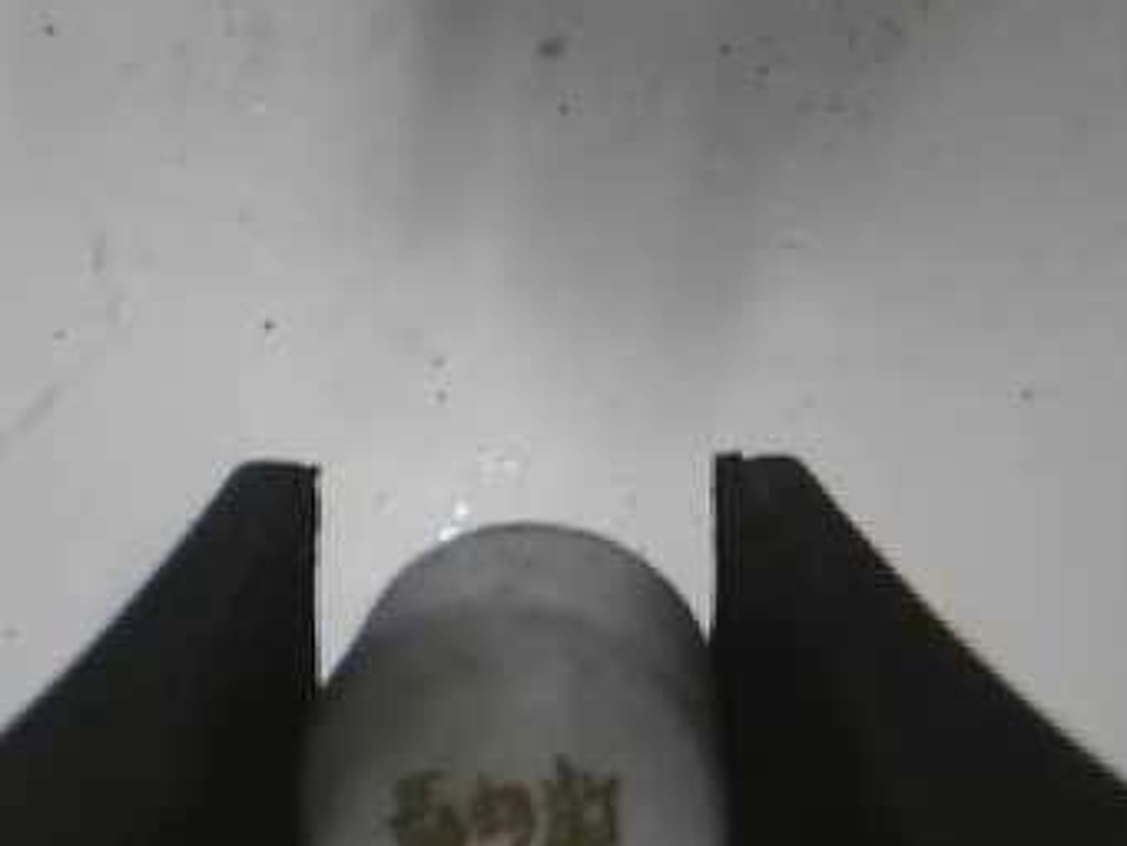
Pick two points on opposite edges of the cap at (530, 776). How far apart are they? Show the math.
Physical size ≈ 2.7 cm
Edges: (306, 776), (717, 776)
Apparent size = 717 - 306 = 411 px
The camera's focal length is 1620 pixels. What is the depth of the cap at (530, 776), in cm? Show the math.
Depth = focal length · physical size / apparent size = 1620 · 2.7 / 411 = 10.6 cm
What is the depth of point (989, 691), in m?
0.086
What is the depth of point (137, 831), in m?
0.074
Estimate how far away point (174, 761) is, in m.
0.080
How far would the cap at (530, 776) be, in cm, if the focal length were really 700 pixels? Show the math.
Depth = focal length · physical size / apparent size = 700 · 2.7 / 411 = 4.6 cm
